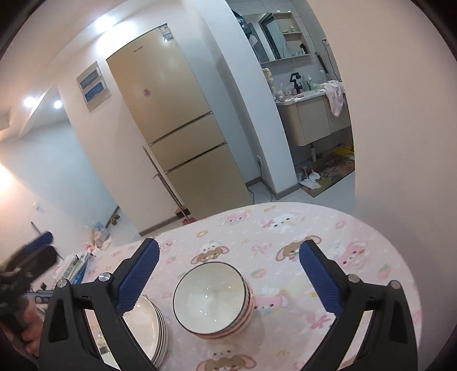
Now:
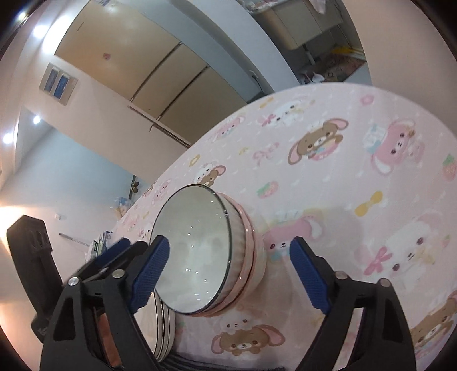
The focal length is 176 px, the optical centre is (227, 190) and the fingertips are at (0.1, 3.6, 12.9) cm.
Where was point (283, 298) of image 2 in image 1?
[258, 339]
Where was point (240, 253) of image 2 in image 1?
[246, 305]
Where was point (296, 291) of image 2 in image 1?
[267, 335]
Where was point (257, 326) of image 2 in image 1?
[237, 355]
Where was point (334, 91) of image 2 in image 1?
[321, 214]
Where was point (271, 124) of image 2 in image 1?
[270, 228]
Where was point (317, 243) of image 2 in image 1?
[284, 309]
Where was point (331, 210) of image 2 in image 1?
[296, 292]
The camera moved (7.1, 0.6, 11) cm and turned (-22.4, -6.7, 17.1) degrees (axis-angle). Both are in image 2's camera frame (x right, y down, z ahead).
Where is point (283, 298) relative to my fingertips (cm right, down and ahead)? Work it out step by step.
In image 1: (258, 339)
Lens distortion: too large to triangulate
Depth by eye ≈ 14.5 cm
Right of the camera ≈ 5.6 cm
Down from the camera ≈ 10.8 cm
Offset = (right, down, depth) − fingertips = (5.6, 10.8, 14.5) − (0.1, 3.6, 12.9) = (5.5, 7.2, 1.6) cm
Is that point where the fingertips would close? no
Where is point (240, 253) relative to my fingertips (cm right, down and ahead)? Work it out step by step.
In image 1: (246, 305)
Lens distortion: too large to triangulate
Depth by eye ≈ 11.4 cm
Right of the camera ≈ 0.9 cm
Down from the camera ≈ 4.3 cm
Offset = (right, down, depth) − fingertips = (0.9, 4.3, 11.4) − (0.1, 3.6, 12.9) = (0.8, 0.7, -1.5) cm
Is that point where the fingertips would close? yes
